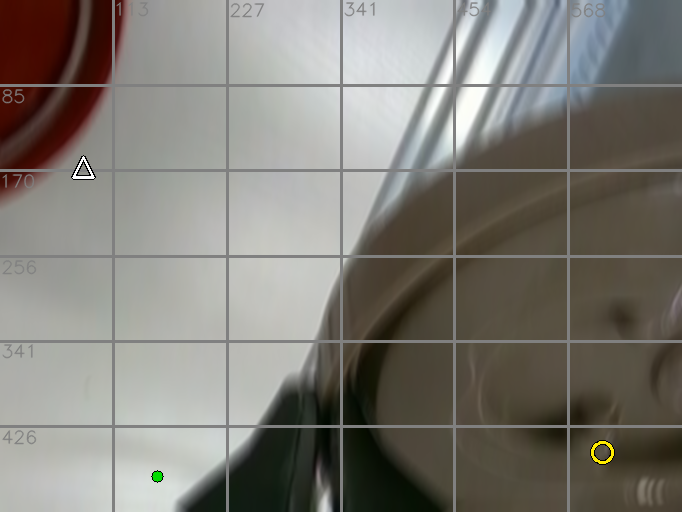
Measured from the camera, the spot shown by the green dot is 0.306m away.
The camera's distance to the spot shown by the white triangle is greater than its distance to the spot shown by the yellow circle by 0.091m.
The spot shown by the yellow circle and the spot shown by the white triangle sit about 0.175m from each other.
